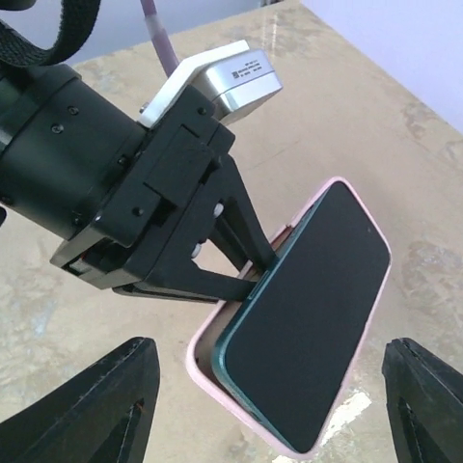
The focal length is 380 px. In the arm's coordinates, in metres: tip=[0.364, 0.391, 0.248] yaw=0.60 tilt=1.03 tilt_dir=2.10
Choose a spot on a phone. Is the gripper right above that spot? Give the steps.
Phone: at (307, 309)
Spot straight below the gripper: (250, 401)
Gap right in the image ≈ 0.027 m
Gap up in the image ≈ 0.043 m
Image right, in the arm's axes = (cos(yaw), sin(yaw)) = (cos(0.60), sin(0.60)) = (0.825, 0.565)
Image up, in the arm's axes = (-sin(yaw), cos(yaw)) = (-0.565, 0.825)
Move = gap right × image right + gap up × image up = 0.027 × (0.825, 0.565) + 0.043 × (-0.565, 0.825) = (-0.002, 0.051) m
New position = tip + move = (0.364, 0.391) + (-0.002, 0.051) = (0.362, 0.442) m
Distance to move = √((-0.002)² + 0.051²) = 0.051 m
Lined up (within 0.02 m)? 0.051 ≥ 0.02, so no
